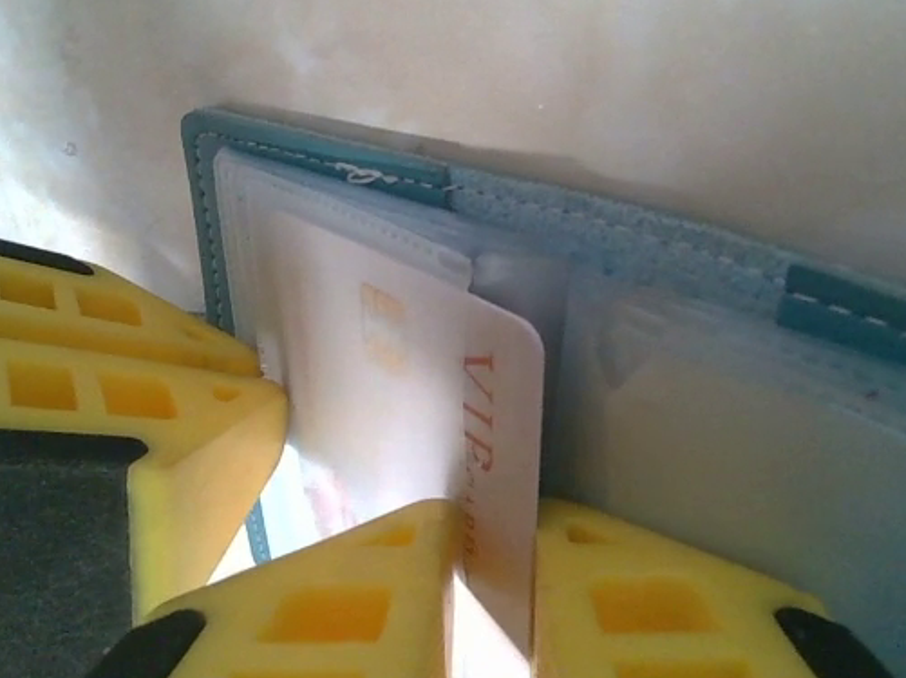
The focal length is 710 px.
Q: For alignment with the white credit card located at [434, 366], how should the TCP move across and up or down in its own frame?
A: Left by 0.7 cm, up by 2.3 cm.
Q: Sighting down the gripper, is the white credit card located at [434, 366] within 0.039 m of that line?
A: Yes.
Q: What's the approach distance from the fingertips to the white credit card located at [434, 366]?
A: Approx. 0.5 cm.
